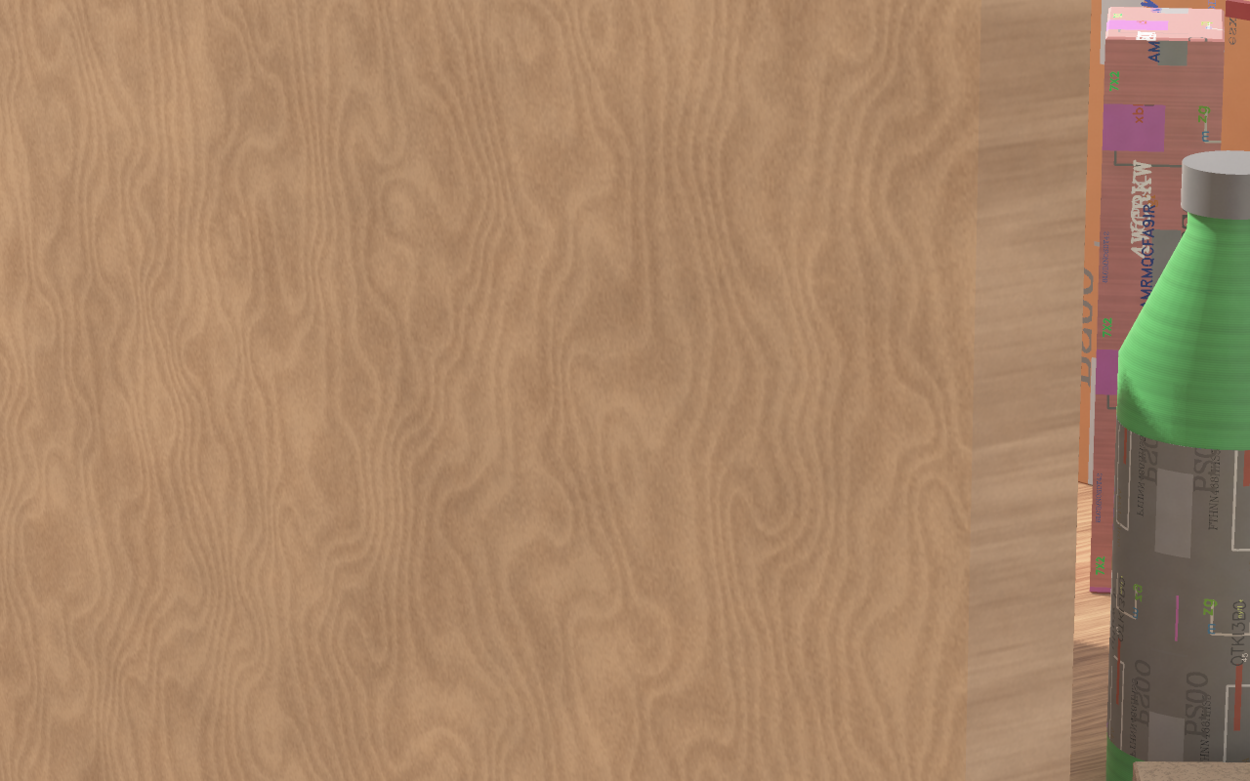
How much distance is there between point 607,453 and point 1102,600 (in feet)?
2.318

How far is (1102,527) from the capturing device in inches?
56.09

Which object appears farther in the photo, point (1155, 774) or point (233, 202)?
point (1155, 774)

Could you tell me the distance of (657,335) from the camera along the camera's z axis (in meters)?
0.719

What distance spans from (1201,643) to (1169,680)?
0.016m

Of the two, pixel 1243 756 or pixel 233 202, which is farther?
pixel 1243 756

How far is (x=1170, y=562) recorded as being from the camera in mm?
1221

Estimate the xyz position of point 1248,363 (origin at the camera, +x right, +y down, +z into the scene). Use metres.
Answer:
(0.175, -0.008, 1.201)

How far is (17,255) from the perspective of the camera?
962mm

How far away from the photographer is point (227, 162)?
858 mm

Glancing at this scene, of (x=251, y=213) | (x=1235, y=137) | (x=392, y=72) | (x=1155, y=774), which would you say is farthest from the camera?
(x=1235, y=137)

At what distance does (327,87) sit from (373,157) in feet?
0.069

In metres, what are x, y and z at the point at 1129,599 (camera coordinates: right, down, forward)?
(0.146, 0.061, 1.236)

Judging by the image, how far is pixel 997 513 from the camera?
64.8 centimetres

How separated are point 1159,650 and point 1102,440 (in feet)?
0.643

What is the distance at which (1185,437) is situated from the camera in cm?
120.8

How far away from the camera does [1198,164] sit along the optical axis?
121.2 cm

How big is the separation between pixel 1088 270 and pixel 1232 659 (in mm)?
327

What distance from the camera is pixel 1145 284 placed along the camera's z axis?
140.0 centimetres

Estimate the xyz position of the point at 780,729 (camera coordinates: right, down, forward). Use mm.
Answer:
(26, 56, 703)

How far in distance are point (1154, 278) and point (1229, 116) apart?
0.097 metres

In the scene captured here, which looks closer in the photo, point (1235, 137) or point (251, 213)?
point (251, 213)

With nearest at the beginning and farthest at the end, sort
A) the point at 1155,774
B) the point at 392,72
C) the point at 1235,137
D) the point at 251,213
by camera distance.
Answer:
the point at 392,72, the point at 251,213, the point at 1155,774, the point at 1235,137
